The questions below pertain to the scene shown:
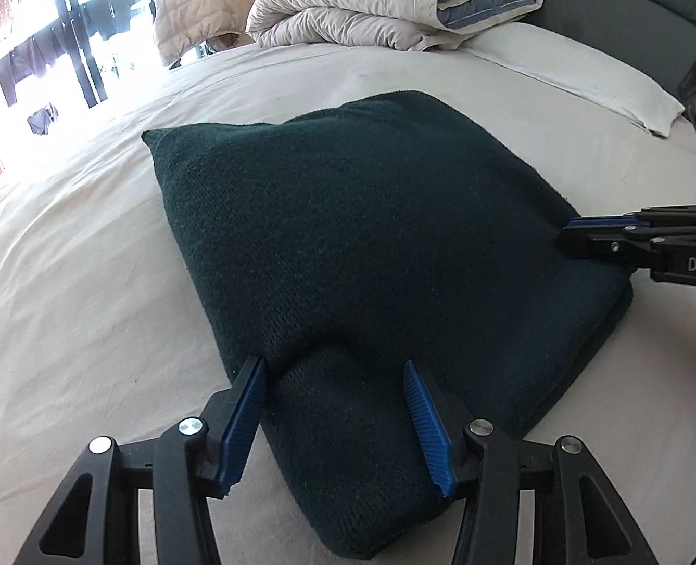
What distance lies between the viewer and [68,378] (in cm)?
17.6

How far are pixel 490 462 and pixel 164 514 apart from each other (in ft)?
0.227

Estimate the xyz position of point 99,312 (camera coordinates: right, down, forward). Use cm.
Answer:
(-21.7, 2.6, 21.9)

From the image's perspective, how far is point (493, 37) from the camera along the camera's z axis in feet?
2.298

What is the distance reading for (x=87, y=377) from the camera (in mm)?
179

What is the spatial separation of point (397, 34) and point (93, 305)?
3.121 feet

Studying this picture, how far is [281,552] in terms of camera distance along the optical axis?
0.379ft

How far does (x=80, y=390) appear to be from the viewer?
0.171 meters

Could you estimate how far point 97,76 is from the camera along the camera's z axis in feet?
5.619

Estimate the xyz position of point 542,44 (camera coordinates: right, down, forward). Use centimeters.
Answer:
(59.0, -71.1, 63.0)

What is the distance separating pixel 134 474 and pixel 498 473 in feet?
0.280

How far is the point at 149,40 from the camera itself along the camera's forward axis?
6.295 feet

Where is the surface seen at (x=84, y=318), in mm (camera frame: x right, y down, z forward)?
(-235, 32, 215)

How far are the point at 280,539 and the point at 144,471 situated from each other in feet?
0.351

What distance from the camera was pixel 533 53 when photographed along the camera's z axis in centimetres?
64.6

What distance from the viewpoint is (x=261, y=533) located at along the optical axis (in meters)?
0.123
